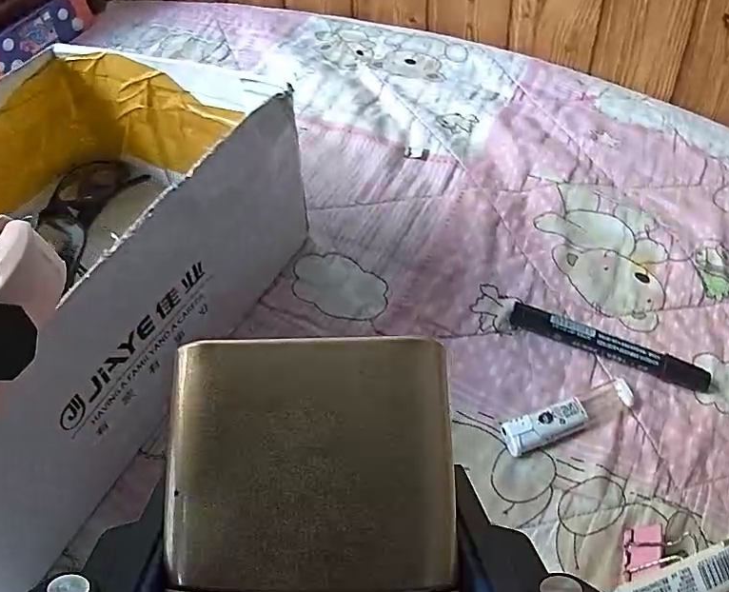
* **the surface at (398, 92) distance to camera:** 51 centimeters.
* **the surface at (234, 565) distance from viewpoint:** 8 centimeters.
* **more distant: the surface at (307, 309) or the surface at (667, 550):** The surface at (307, 309).
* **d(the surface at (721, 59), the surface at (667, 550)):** 46 centimeters.
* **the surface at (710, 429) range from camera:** 30 centimeters.
